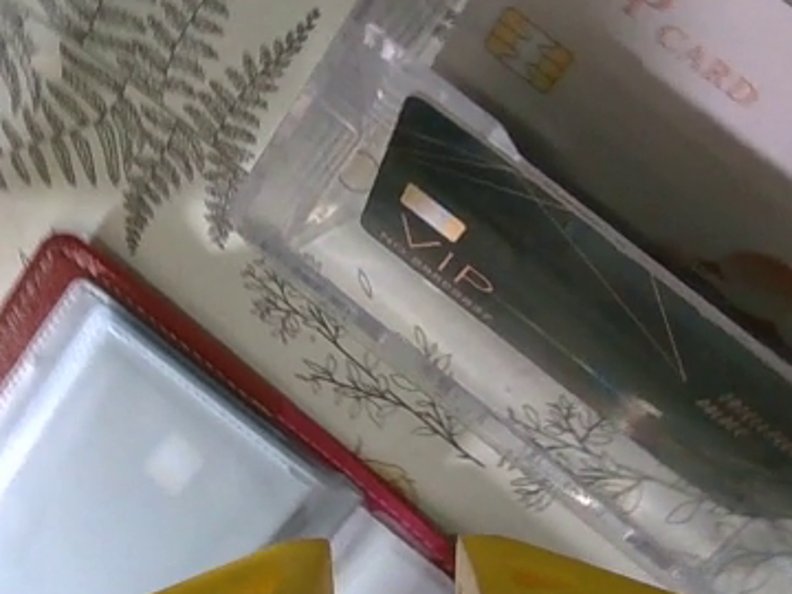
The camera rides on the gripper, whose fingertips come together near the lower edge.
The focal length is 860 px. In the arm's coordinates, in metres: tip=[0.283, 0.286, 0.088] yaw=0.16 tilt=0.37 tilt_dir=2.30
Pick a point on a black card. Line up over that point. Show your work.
Black card: pixel (586, 306)
Spot straight below the gripper: (469, 389)
Offset right in the picture ≈ 0.021 m
Offset up in the picture ≈ 0.023 m
Picture right, in the arm's axes = (cos(yaw), sin(yaw)) = (cos(0.16), sin(0.16)) = (0.987, 0.159)
Picture up, in the arm's axes = (-sin(yaw), cos(yaw)) = (-0.159, 0.987)
Move = offset right × picture right + offset up × picture up = 0.021 × (0.987, 0.159) + 0.023 × (-0.159, 0.987) = (0.017, 0.026) m
New position = tip + move = (0.283, 0.286) + (0.017, 0.026) = (0.300, 0.312) m
Distance to move = √(0.017² + 0.026²) = 0.031 m
Already lined up (within 0.02 m)? 0.031 ≥ 0.02, so no
